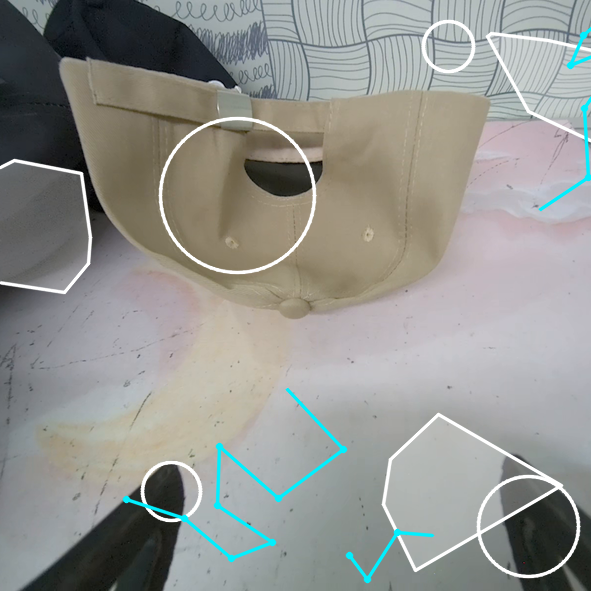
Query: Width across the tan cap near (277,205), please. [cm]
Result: The tan cap near (277,205) is roughly 12.8 cm across.
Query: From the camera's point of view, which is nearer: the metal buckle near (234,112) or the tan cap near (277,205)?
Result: Of the metal buckle near (234,112) and the tan cap near (277,205), the lower depth value goes to the metal buckle.
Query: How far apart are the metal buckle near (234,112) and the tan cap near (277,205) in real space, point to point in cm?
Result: The estimated distance from the tan cap near (277,205) to the metal buckle near (234,112) is 6.2 cm.
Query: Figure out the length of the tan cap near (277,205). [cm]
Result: Along its longest axis, the tan cap near (277,205) measures 18.1 cm.
